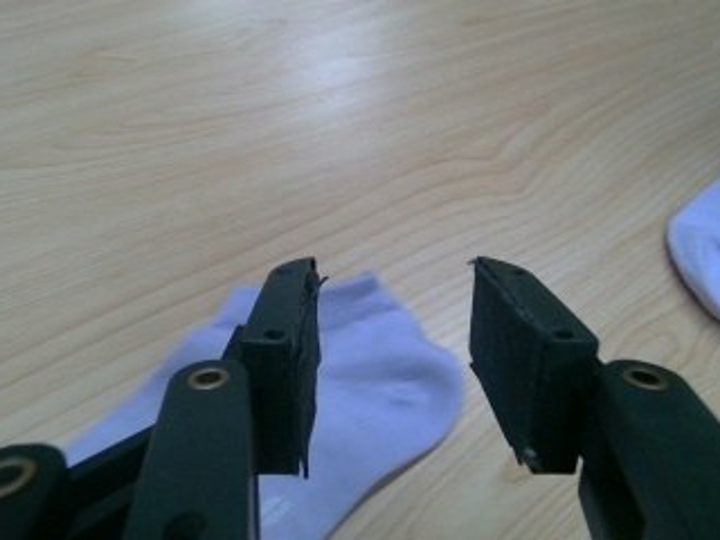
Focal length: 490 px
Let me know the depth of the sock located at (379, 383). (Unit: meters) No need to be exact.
About 0.18m.
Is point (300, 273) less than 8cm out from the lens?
Nope.
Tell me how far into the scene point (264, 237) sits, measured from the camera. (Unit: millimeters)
About 217mm.
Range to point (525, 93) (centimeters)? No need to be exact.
About 29cm.
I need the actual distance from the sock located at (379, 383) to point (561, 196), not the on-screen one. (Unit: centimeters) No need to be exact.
About 14cm.
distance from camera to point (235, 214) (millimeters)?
About 222mm.
